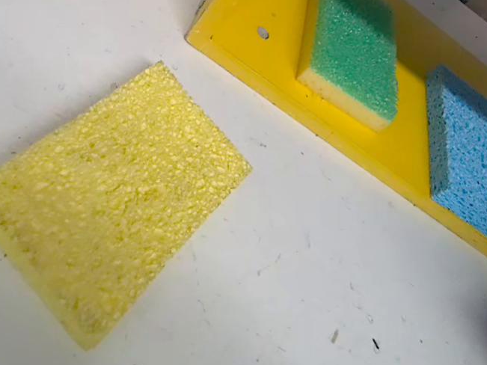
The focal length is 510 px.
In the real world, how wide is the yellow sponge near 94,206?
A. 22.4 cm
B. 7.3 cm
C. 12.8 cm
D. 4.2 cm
B
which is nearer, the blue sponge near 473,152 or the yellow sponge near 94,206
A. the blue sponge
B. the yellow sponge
B
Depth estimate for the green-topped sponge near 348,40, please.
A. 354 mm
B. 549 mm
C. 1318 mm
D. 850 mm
A
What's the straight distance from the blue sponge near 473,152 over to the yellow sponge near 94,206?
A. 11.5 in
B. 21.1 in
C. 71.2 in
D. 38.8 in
A
